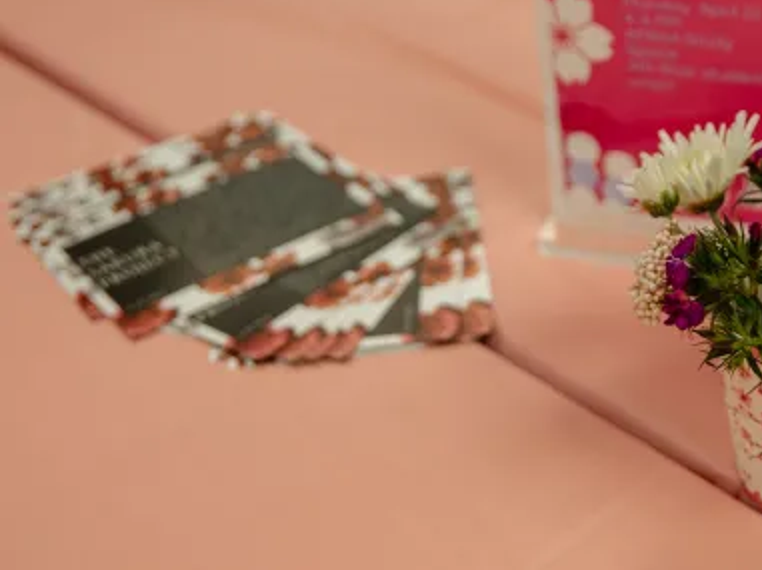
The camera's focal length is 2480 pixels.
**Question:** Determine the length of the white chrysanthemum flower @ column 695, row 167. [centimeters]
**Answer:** Roughly 5.7 cm.

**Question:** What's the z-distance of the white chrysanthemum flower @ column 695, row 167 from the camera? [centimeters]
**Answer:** It's about 98.2 cm away.

